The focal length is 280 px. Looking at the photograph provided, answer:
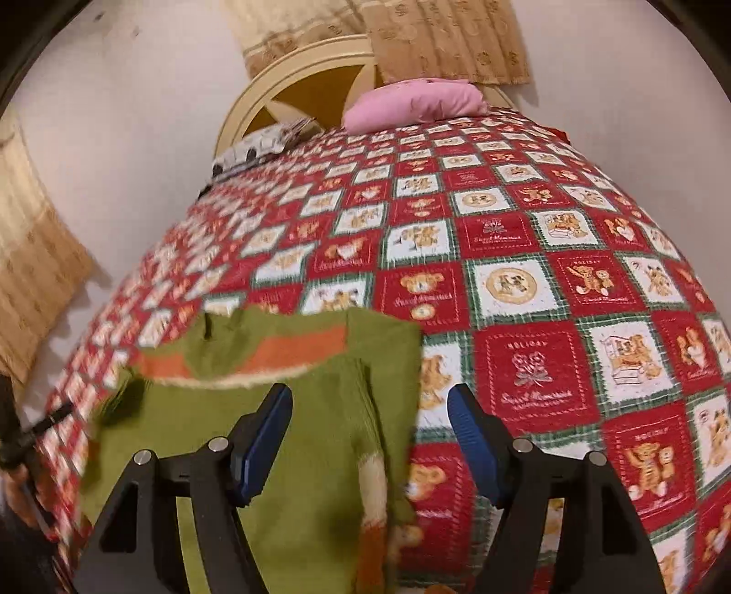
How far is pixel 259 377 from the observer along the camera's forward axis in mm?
252

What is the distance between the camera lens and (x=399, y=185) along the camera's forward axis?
0.477 m

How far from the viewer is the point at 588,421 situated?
0.140 metres

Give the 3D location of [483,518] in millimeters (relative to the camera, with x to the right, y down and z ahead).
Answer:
(70, 124, 128)

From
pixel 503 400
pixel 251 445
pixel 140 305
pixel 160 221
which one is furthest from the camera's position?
pixel 160 221

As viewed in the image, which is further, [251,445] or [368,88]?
[368,88]

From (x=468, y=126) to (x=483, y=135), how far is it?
0.151 meters

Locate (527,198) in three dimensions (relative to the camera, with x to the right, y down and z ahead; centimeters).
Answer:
(23.2, -17.1, 33.8)

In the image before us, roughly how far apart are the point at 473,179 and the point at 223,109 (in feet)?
5.724

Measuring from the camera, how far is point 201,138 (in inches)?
55.14

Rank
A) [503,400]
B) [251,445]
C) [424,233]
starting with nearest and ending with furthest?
[251,445], [503,400], [424,233]

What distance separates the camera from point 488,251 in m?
0.284

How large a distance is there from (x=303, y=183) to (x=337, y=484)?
67.1cm

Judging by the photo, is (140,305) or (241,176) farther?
(241,176)

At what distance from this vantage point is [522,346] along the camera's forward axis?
20.0cm

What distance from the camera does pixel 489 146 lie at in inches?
20.71

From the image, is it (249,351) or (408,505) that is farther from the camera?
(249,351)

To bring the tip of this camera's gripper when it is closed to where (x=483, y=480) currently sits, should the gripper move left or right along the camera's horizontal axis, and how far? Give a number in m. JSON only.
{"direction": "right", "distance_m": 0.033}

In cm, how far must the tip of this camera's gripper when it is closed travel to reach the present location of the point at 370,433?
6.4

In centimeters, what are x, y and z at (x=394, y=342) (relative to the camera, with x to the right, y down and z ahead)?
(2.1, 2.2, 22.3)

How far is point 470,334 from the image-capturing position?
225mm

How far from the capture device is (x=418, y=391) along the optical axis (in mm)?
206

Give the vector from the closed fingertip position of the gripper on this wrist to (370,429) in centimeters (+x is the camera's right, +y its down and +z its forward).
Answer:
(0.0, 4.1, 5.0)

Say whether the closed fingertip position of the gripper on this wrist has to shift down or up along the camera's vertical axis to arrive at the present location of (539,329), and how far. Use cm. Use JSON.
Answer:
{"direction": "up", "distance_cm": 2.4}

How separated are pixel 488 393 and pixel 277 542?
0.182 metres

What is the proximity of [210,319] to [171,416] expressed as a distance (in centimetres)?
14.4

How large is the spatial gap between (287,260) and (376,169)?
32.8 cm
